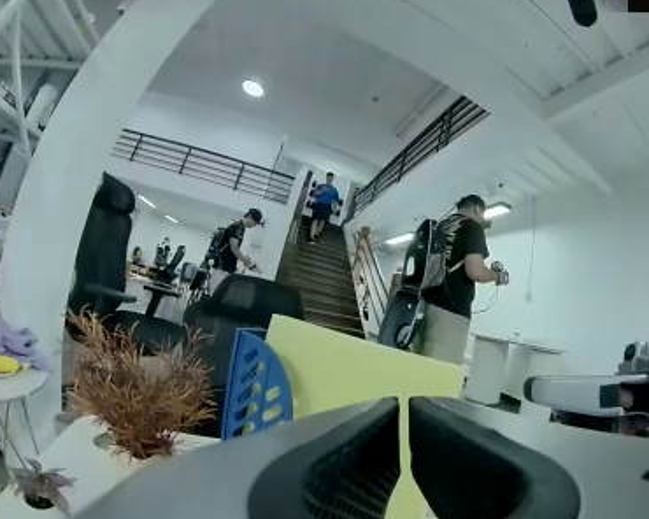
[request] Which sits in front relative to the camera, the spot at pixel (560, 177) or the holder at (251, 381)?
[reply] Closer: the holder at (251, 381)
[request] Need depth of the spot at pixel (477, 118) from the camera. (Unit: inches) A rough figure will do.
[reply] Maybe 95 in.
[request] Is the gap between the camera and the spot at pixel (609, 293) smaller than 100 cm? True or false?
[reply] false
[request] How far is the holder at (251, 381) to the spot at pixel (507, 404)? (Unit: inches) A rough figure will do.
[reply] Roughly 117 in.
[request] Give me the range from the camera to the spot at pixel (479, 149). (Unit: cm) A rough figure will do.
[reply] I'd estimate 211 cm.
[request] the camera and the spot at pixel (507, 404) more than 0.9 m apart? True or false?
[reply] true
